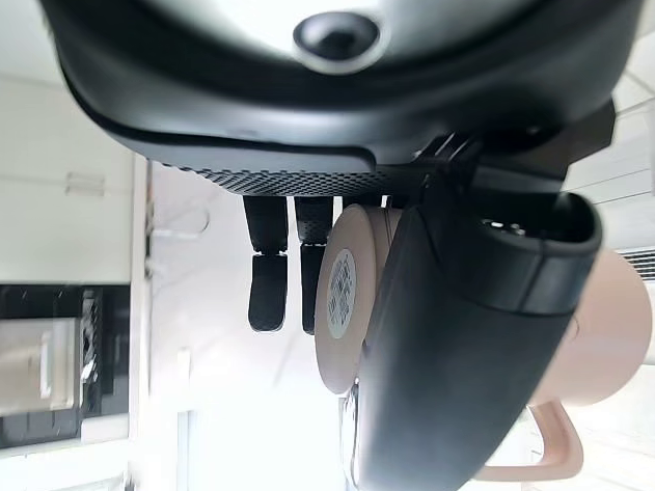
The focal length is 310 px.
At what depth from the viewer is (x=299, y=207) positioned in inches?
5.54

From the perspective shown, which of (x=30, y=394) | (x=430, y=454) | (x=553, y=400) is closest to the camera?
(x=430, y=454)

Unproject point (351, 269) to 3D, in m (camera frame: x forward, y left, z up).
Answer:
(0.100, -0.008, -0.008)

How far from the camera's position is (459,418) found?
0.062 metres

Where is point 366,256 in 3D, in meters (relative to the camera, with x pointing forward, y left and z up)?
(0.089, -0.011, -0.003)

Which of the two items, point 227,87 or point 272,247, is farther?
point 272,247

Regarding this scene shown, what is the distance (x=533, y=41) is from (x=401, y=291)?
0.045m

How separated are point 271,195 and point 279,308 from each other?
0.056 meters

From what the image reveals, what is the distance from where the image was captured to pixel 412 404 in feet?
0.211

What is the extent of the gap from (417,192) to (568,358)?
0.342ft

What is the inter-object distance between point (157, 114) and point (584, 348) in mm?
157

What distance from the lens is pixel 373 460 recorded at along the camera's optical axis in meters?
0.072

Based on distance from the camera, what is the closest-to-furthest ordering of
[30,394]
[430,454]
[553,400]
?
1. [430,454]
2. [553,400]
3. [30,394]

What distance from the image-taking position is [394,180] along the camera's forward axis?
0.075 meters

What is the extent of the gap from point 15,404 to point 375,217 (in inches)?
55.61

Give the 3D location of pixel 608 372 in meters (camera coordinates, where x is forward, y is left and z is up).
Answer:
(0.125, -0.118, -0.053)

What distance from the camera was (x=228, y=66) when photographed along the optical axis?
5.1 cm

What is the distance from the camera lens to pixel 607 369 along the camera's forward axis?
4.89 inches

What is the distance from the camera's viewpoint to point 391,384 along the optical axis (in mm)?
67

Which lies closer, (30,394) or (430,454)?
(430,454)

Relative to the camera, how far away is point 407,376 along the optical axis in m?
0.064

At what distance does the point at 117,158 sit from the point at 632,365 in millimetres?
1705

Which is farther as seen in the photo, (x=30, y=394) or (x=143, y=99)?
(x=30, y=394)
